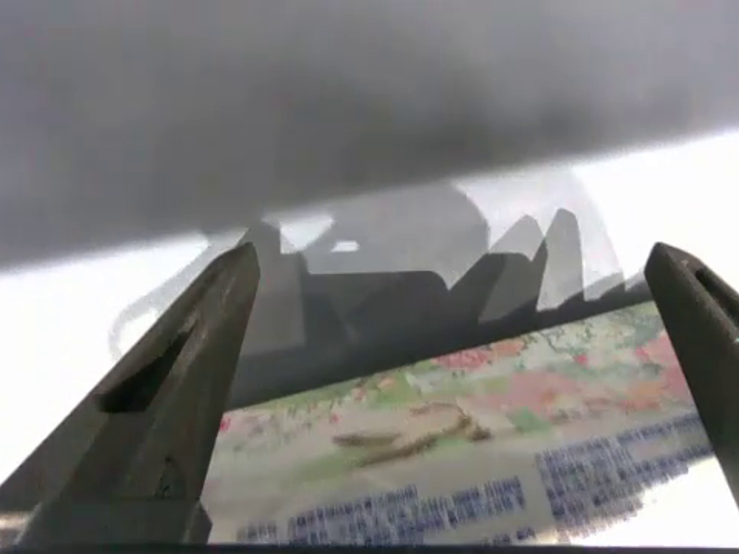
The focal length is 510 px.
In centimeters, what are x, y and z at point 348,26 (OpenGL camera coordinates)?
(-0.6, 7.9, -16.2)

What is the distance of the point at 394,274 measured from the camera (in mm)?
168

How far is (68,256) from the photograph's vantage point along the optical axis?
0.519 ft

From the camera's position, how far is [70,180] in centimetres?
15.7

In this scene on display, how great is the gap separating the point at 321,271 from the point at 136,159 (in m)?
0.063

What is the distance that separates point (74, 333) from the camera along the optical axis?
161 mm

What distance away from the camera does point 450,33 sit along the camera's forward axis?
0.162 metres

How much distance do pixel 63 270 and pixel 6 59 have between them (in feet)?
0.204

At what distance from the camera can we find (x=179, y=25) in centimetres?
16.0

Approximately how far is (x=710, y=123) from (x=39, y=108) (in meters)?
0.212

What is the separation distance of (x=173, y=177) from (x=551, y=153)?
0.120 m

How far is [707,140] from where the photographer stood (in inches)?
6.49

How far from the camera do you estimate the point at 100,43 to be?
0.519 feet

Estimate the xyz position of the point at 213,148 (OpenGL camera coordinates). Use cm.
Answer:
(-4.7, 3.9, -15.9)

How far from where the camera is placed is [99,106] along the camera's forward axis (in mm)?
157

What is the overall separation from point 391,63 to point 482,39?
31 millimetres

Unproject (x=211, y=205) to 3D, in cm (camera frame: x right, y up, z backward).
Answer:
(-4.8, 2.2, -16.0)

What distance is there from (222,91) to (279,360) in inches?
3.37
